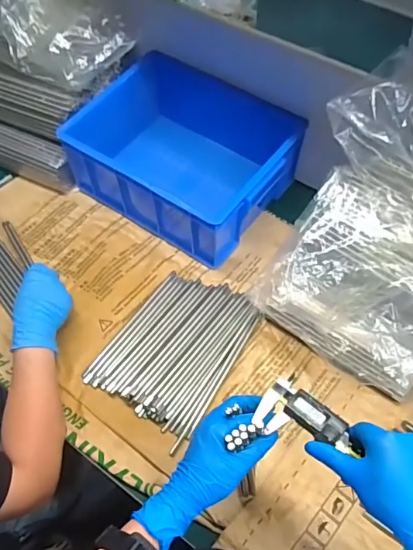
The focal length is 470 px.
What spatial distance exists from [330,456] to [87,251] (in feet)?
1.884

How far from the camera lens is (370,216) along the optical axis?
2.123ft

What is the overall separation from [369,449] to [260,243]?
49.3 centimetres

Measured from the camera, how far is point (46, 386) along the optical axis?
0.645m

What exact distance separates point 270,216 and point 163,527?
1.937 feet

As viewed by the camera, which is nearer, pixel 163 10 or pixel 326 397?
pixel 326 397

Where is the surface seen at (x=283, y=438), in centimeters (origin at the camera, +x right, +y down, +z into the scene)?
(10.9, 23.2, 64.3)

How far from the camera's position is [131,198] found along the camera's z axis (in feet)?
2.745

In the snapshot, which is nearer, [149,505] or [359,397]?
[149,505]

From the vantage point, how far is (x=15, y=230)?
2.809ft

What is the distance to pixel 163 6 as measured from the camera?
906mm

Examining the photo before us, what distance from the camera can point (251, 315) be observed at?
75.3 centimetres

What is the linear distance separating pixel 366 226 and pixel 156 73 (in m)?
0.539

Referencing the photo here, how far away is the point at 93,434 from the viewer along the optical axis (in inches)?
25.44

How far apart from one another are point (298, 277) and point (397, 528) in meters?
0.356

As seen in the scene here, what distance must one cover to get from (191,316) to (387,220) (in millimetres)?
311

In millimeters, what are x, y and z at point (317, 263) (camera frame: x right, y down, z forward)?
(148, -12, 651)

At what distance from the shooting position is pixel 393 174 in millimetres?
634

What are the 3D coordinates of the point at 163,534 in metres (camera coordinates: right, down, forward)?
(-0.037, 0.226, 0.377)

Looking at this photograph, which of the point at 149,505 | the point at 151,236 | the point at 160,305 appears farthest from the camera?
the point at 151,236

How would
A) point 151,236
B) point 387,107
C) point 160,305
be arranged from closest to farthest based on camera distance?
point 387,107, point 160,305, point 151,236

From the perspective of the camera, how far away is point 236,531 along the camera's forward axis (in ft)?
1.807

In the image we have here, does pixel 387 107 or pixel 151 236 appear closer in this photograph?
pixel 387 107
